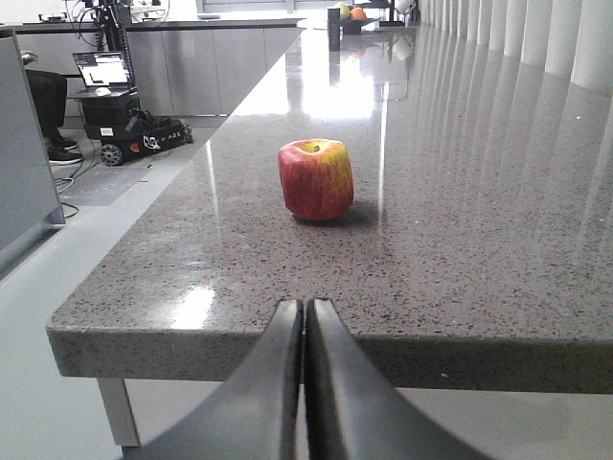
Input: From where the camera stands, is the apple near x=316, y=180 or the fruit bowl near x=350, y=14 closer?
Output: The apple
Input: Depth check: which is nearer the camera, the point at x=556, y=275 or the point at x=349, y=23?
Output: The point at x=556, y=275
Input: please estimate depth for the point at x=39, y=425
Measure in cm.
Output: 131 cm
Input: What is the direct line distance between the apple near x=316, y=180 and the fruit bowl near x=350, y=14? Measure in cm.
Output: 207 cm
Input: i need the depth for the point at x=120, y=134
Measure in cm.
Output: 329 cm
Input: At what distance from the camera does the point at x=546, y=248 appear? Measure in cm.
Output: 36 cm
Input: How far does the point at x=34, y=135 lie from the point of view of this shot? Measure in cm.
Output: 222 cm
Input: Range to the point at x=255, y=282? Measure in cm.
Output: 33 cm
